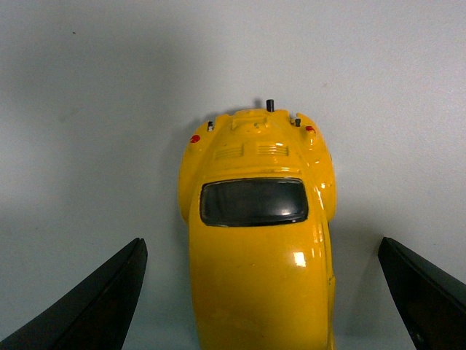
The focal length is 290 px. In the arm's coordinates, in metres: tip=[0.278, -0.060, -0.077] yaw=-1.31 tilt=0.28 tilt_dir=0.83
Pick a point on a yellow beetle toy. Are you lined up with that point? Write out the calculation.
Yellow beetle toy: pixel (258, 249)
Where the gripper would land: (258, 240)
Offset right in the image: about 0.002 m
Offset up in the image: about 0.014 m (measured parallel to the ground, though from here the point appears below the landing spot)
Image right, in the arm's axes = (cos(yaw), sin(yaw)) = (cos(-1.31), sin(-1.31)) = (0.258, -0.966)
Image up, in the arm's axes = (-sin(yaw), cos(yaw)) = (0.966, 0.258)
Move = offset right * image right + offset up * image up = 0.002 * (0.258, -0.966) + 0.014 * (0.966, 0.258) = (0.014, 0.002) m
New position = tip + move = (0.278, -0.060) + (0.014, 0.002) = (0.292, -0.058) m
Length of the move = sqrt(0.014^2 + 0.002^2) = 0.014 m
Lined up (within 0.02 m)? 0.014 < 0.02, so yes
